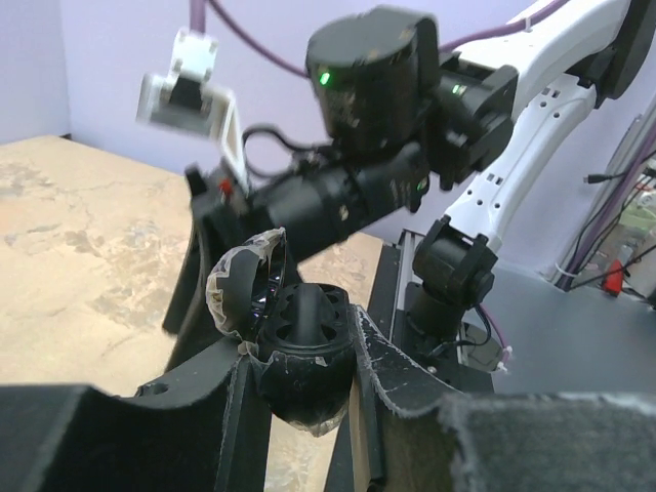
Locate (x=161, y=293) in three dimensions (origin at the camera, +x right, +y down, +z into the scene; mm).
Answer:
(-206, 53, 473)

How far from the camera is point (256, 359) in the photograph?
0.308 ft

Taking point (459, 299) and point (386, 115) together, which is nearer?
point (386, 115)

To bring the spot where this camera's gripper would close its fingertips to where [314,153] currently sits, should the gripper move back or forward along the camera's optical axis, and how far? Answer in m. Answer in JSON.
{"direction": "forward", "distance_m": 0.104}

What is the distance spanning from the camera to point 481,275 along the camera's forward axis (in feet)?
1.41

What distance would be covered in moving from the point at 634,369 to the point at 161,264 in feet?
2.19

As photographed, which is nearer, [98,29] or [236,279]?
[236,279]

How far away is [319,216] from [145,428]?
0.647 feet

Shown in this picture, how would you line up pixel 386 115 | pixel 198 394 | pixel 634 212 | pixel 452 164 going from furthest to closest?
pixel 634 212 > pixel 452 164 > pixel 386 115 > pixel 198 394

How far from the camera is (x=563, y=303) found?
2.213 feet

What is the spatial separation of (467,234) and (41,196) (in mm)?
607

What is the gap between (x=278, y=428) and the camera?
358mm

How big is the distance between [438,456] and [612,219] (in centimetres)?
77.9

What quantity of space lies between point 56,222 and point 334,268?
0.39m

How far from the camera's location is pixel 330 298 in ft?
0.41

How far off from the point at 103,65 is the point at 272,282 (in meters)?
0.86

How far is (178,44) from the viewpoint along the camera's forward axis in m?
0.19

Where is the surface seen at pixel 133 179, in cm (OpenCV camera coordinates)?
(-35.8, -12.3, 70.7)

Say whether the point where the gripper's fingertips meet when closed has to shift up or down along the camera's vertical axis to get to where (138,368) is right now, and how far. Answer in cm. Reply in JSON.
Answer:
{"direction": "down", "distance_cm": 8.9}

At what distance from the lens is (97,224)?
1.846 feet

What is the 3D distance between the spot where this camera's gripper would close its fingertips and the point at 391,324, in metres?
0.40

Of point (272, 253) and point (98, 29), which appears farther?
point (98, 29)

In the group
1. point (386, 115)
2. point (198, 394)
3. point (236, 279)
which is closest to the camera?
point (198, 394)

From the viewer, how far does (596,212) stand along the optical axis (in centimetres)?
66.9

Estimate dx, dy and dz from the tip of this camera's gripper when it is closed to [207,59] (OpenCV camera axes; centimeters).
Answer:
(-5.4, -11.7, 4.5)

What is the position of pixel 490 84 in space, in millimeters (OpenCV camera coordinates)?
(103, -109, 262)

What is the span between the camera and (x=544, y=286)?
2.339 feet
